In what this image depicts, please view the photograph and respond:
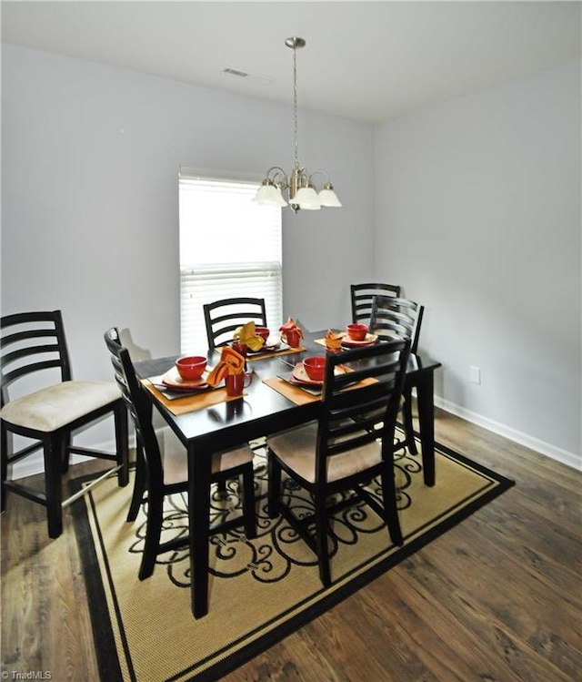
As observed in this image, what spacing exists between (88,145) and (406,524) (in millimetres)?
2924

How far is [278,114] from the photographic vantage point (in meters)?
3.35

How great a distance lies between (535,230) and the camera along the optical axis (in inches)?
113

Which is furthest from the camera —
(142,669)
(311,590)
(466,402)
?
(466,402)

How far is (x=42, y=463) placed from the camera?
2.74m

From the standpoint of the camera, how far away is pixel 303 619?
1.67m

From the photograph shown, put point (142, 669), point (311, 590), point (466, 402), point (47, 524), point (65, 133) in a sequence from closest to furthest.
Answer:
1. point (142, 669)
2. point (311, 590)
3. point (47, 524)
4. point (65, 133)
5. point (466, 402)

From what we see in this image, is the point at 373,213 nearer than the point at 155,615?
No

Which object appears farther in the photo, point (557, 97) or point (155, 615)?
point (557, 97)

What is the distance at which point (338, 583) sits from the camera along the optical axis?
72.4 inches

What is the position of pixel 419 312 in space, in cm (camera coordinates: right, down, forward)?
(84, -18, 273)

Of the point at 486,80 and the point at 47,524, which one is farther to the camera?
the point at 486,80

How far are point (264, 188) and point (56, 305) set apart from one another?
1.54 metres

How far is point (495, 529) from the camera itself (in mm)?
2174

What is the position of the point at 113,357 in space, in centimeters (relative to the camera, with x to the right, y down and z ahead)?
(-76, 7, 178)

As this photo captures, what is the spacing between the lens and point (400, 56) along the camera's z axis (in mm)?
2516

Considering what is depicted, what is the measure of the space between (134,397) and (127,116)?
6.80 feet

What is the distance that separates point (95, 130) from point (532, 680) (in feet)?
11.3

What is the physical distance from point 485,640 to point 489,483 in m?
1.13

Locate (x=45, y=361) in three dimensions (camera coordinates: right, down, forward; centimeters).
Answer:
(-150, 13, 255)

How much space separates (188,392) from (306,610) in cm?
103

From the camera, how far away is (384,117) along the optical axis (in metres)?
3.75

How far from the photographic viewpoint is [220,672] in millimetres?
1468
